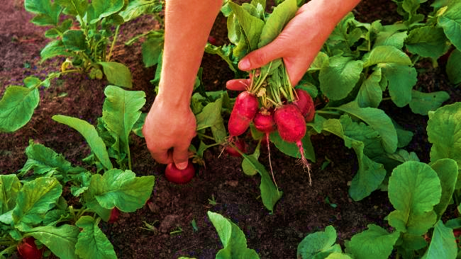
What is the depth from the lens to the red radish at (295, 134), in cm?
204.9
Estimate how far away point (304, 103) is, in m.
2.143
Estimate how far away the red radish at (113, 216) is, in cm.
218.9
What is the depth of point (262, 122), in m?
2.127
